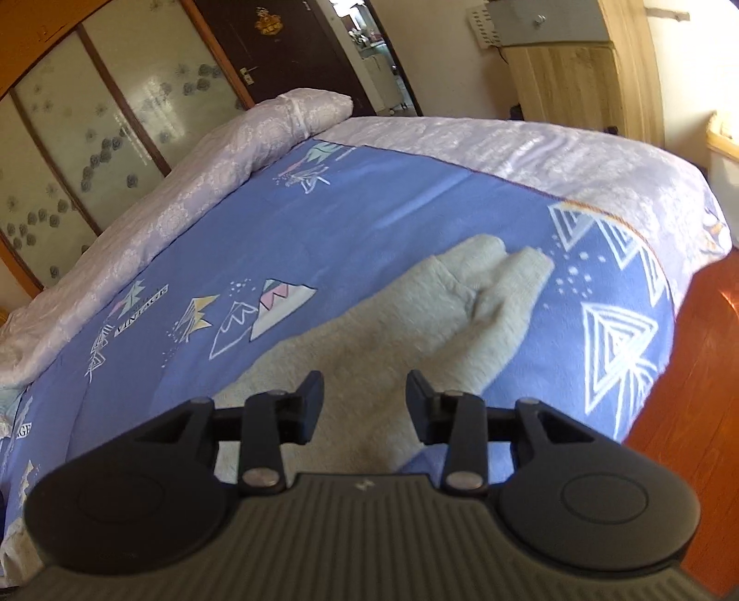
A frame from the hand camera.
### Looking at this photo, is the point at (617, 226) or the point at (246, 186) farther from where the picture was taken?
the point at (246, 186)

### For this image, determine the depth of the point at (511, 187). Round it.
approx. 30 cm

### Camera distance of the point at (653, 321)? Round it.
approx. 16 cm

### Which is farther away in this picture, the point at (270, 209) or the point at (499, 215)?
the point at (270, 209)

### How far does the point at (200, 67) lie from the point of view of this shot? Round it.
approx. 162 cm

